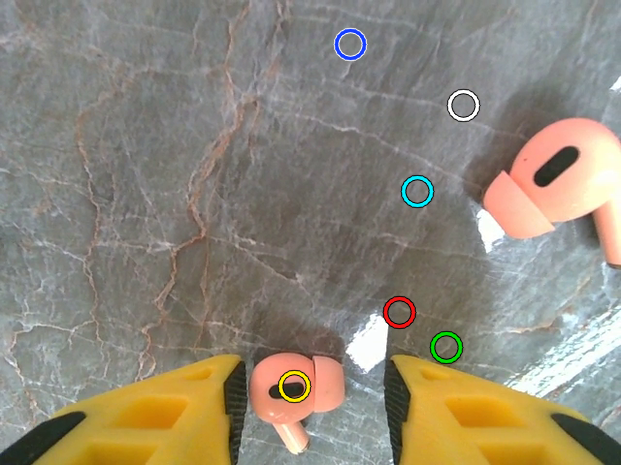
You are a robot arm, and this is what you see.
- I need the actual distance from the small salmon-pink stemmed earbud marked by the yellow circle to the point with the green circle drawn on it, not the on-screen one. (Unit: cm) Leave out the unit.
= 3.6
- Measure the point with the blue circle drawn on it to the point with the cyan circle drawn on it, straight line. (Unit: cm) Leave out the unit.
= 3.0
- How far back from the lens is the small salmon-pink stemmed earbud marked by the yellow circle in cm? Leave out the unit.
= 8.3
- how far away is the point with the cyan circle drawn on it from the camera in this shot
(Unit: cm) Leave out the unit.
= 7.5
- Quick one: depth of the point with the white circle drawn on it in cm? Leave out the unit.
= 6.8
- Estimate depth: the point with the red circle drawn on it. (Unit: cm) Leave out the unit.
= 8.5
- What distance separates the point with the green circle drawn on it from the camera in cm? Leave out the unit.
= 8.8
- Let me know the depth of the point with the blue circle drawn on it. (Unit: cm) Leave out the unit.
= 6.6
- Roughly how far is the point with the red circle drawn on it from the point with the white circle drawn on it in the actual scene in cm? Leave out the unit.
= 4.5
